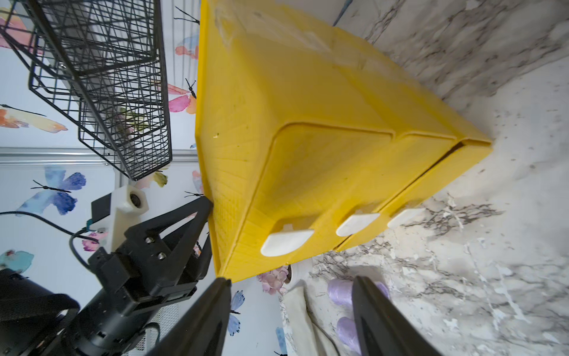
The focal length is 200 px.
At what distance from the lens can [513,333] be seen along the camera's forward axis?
7.04 inches

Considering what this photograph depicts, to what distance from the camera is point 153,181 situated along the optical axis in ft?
1.982

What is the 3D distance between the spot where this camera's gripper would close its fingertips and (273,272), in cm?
30.8

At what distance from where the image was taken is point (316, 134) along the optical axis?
0.083 meters

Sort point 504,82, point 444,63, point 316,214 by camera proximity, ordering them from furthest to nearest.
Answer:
1. point 444,63
2. point 504,82
3. point 316,214

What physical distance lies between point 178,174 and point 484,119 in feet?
2.303

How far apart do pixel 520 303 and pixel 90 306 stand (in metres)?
0.373

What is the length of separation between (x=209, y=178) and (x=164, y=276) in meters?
0.100

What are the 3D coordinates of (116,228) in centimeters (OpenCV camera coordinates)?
(-16.8, 4.7, 19.6)

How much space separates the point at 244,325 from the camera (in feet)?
2.008

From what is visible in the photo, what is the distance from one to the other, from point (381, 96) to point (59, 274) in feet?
2.427

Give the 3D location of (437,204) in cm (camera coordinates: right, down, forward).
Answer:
(17.2, 2.9, 22.7)

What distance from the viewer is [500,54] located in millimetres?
178

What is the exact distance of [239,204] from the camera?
0.122 metres

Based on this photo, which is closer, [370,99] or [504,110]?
[370,99]

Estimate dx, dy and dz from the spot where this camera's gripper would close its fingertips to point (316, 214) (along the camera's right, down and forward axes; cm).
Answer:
(2.2, -2.5, 5.1)

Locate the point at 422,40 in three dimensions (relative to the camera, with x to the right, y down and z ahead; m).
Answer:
(0.159, -0.148, 0.232)

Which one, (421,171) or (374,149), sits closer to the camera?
(374,149)

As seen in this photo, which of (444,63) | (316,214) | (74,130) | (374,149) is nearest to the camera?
(374,149)

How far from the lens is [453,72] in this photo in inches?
8.19

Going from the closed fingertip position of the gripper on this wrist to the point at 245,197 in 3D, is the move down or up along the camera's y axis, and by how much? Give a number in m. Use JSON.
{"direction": "up", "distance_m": 0.040}

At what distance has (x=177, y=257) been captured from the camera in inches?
6.74

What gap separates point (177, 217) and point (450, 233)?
0.954 ft

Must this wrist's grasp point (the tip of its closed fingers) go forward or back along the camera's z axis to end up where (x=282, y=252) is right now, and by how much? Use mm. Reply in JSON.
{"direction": "forward", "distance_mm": 65}

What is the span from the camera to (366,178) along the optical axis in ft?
0.427

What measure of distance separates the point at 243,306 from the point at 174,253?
555 millimetres

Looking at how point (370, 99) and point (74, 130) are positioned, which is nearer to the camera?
point (370, 99)
